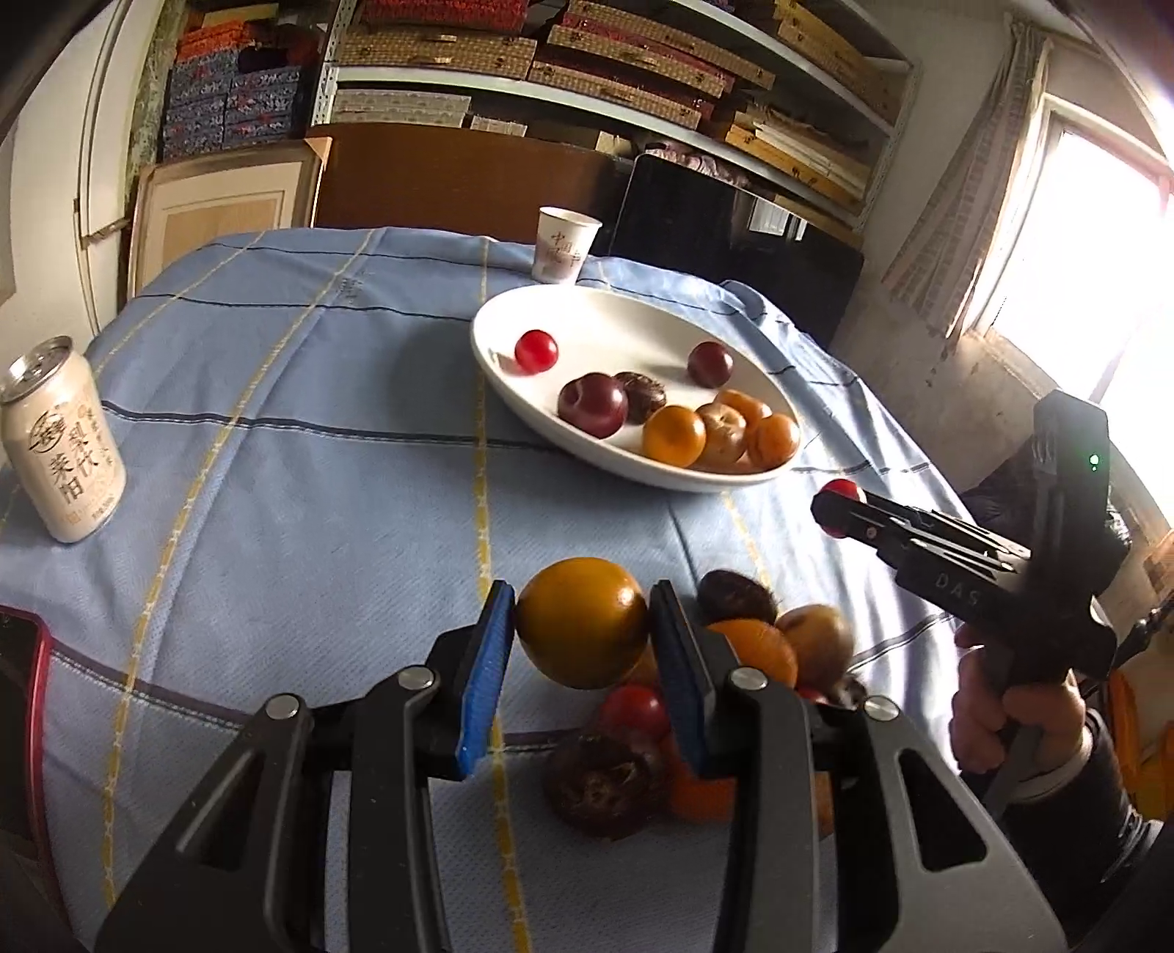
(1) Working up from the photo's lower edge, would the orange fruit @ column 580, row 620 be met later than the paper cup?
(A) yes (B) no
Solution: B
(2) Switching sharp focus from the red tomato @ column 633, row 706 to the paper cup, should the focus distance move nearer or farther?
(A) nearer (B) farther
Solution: B
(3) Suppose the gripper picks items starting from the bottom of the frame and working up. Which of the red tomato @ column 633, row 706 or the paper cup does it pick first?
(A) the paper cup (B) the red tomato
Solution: B
